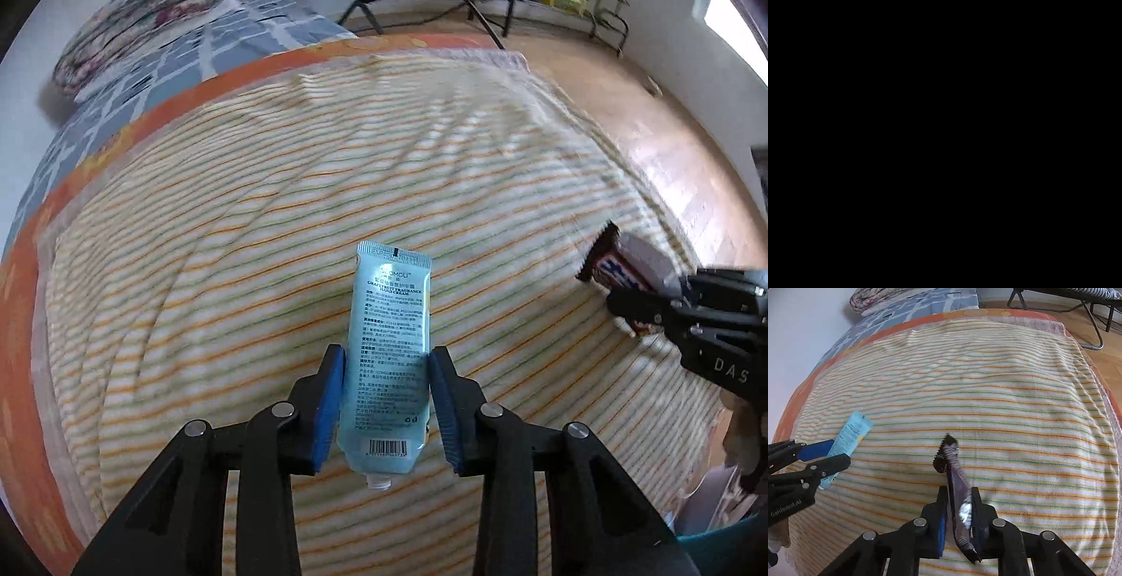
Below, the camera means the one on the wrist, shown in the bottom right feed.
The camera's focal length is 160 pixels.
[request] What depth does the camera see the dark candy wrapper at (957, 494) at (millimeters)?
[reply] About 94 millimetres
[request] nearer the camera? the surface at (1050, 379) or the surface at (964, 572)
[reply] The surface at (964, 572)
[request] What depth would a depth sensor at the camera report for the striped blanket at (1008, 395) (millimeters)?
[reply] About 161 millimetres
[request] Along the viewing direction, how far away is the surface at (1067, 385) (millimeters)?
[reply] About 148 millimetres
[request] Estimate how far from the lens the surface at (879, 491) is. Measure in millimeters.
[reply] About 146 millimetres
